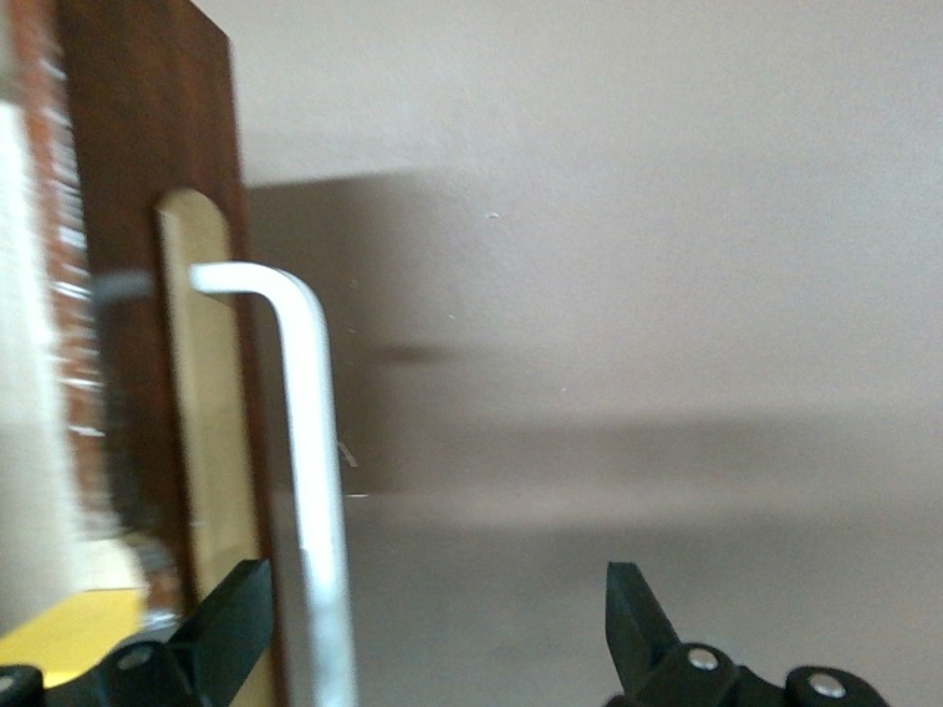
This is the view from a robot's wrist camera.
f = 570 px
<question>If I'm the end effector, what's the offset to the yellow block from my fingertips? Reply in plain English.</question>
<answer>It's 112 millimetres left, 22 millimetres down and 3 millimetres forward.</answer>
<question>how should u move the fingers to reach the white handle (side, height, depth)
Reply in plain English.</question>
<answer>Move 37 millimetres left, 72 millimetres up and 3 millimetres back.</answer>
